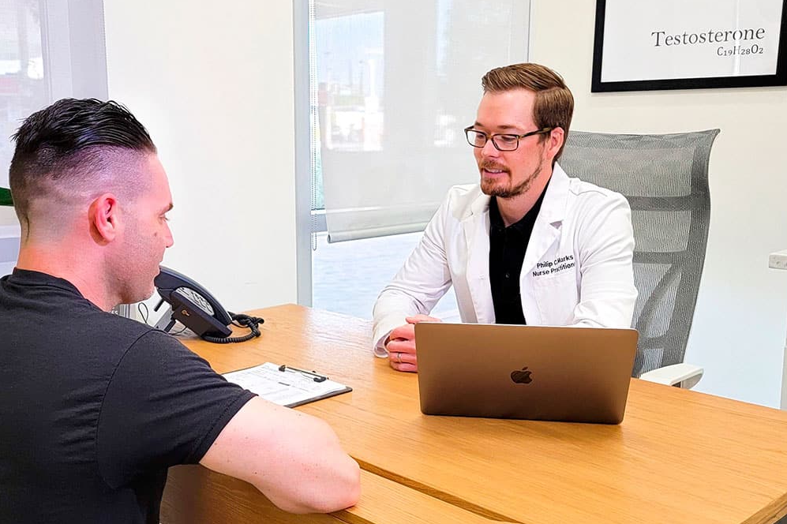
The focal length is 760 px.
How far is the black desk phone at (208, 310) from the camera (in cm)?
173.8
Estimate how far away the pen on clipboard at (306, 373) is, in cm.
147.0
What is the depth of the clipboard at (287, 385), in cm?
139.4
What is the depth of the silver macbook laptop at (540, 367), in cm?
118.5
